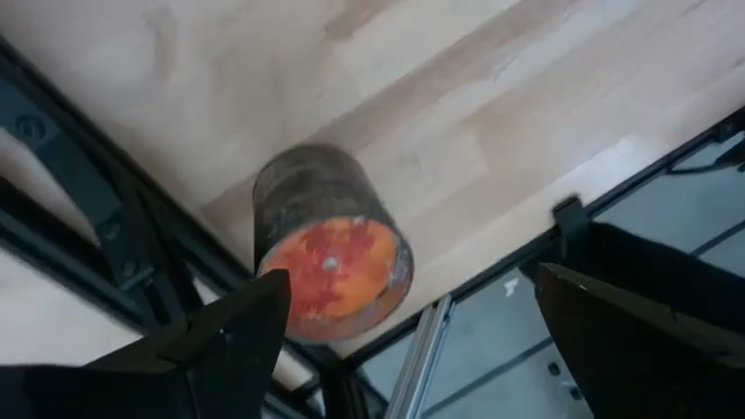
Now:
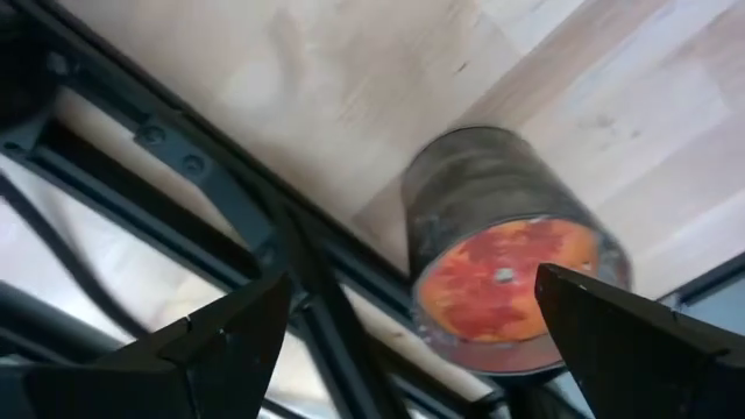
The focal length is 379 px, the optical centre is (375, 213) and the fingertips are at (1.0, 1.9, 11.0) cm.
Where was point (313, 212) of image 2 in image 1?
[163, 197]
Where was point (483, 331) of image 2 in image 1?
[309, 308]
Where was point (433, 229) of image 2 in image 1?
[280, 219]
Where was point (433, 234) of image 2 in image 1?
[280, 223]
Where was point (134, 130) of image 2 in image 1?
out of view
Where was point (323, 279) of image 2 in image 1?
[169, 258]
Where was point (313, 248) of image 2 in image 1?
[160, 229]
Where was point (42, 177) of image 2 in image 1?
out of view
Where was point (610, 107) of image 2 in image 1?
[419, 151]
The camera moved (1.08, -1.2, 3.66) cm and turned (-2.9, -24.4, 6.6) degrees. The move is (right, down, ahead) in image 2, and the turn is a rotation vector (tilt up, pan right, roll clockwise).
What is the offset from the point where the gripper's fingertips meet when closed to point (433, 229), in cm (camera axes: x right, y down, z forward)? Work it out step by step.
In image 1: (280, 219)
Lens distortion: small
Corrected for the turn = (280, 219) rotated by (2.9, 24.4, -6.6) degrees = (444, 201)
Disparity in y = 201 − 229 = -28 px
Pixels from centre = 201 − 213 = -12 px
Depth = (focal length × move down − pixels from centre × move ahead) / disparity = (379 × (-1.2) − (-12) × 3.66) / (-28) = (-454.8 − (-43.92)) / (-28) = -410.88 / (-28) = 14.7 cm
Right of the camera = (x − centre x) × depth / focal length = (433 − 375) × 14.7 / 379 = 2.2 cm
Down from the camera = (y − centre y) × depth / focal length = (229 − 213) × 14.7 / 379 = 0.6 cm
From the fingertips = (right, down, depth) − fingertips = (2.2, 0.6, 14.7) − (1.0, 1.9, 11.0) = (1.2, -1.3, 3.7) cm
Between the fingers? no
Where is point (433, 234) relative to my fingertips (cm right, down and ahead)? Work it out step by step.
In image 1: (280, 223)
Lens distortion: small
Corrected for the turn = (280, 223) rotated by (2.9, 24.4, -6.6) degrees = (444, 205)
Disparity in y = 205 − 234 = -29 px
Pixels from centre = 205 − 213 = -8 px
Depth = (focal length × move down − pixels from centre × move ahead) / disparity = (379 × (-1.2) − (-8) × 3.66) / (-29) = (-454.8 − (-29.28)) / (-29) = -425.52 / (-29) = 14.7 cm
Right of the camera = (x − centre x) × depth / focal length = (433 − 375) × 14.7 / 379 = 2.2 cm
Down from the camera = (y − centre y) × depth / focal length = (234 − 213) × 14.7 / 379 = 0.8 cm
From the fingertips = (right, down, depth) − fingertips = (2.2, 0.8, 14.7) − (1.0, 1.9, 11.0) = (1.2, -1.1, 3.7) cm
Between the fingers? no
